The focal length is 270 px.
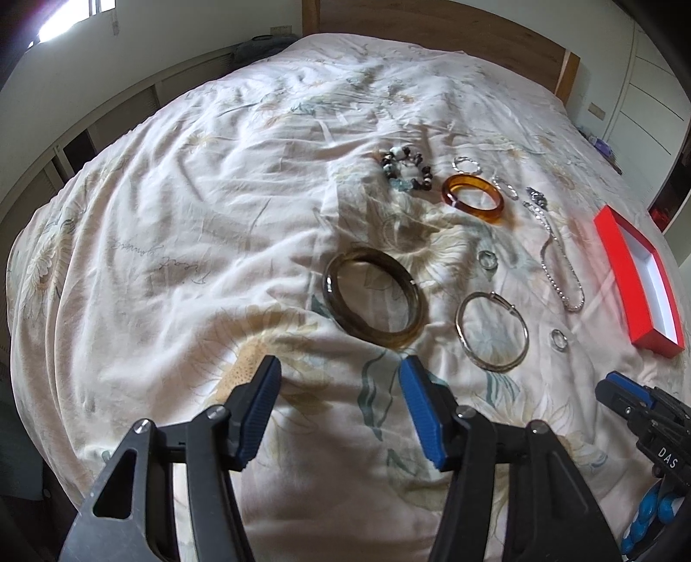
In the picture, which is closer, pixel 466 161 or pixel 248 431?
pixel 248 431

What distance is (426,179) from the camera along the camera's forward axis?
0.264 meters

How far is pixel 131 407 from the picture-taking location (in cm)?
12.7

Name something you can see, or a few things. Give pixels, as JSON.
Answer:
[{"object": "dark olive bangle", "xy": [372, 298]}, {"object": "wooden headboard", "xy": [431, 16]}, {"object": "thin silver bangle", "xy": [491, 330]}, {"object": "silver bead necklace", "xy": [560, 268]}, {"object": "amber bangle", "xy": [473, 199]}, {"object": "bead bracelet", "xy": [406, 169]}]

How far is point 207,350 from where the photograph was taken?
148 millimetres

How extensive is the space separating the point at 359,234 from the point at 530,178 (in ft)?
1.054

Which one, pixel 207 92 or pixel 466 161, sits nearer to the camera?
pixel 466 161

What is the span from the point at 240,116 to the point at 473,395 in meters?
0.508

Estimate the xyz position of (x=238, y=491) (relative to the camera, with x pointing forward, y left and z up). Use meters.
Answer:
(0.089, 0.047, -0.091)

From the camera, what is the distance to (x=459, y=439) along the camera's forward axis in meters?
0.065

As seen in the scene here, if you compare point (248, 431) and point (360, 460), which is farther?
point (360, 460)

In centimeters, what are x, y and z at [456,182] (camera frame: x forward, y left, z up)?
(27.7, -13.6, 12.9)

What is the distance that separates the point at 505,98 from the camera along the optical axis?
649 millimetres

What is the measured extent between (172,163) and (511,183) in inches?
18.08

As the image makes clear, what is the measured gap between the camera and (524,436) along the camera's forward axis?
6.1cm

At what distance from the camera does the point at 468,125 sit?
0.385m

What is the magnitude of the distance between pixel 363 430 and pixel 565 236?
32.7 centimetres

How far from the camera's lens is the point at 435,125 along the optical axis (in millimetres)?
325
